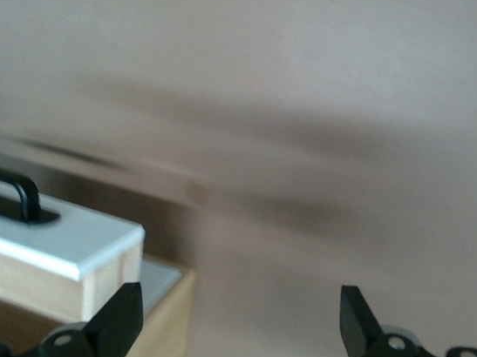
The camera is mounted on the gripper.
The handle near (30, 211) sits 8.6 inches from the gripper's fingertips.
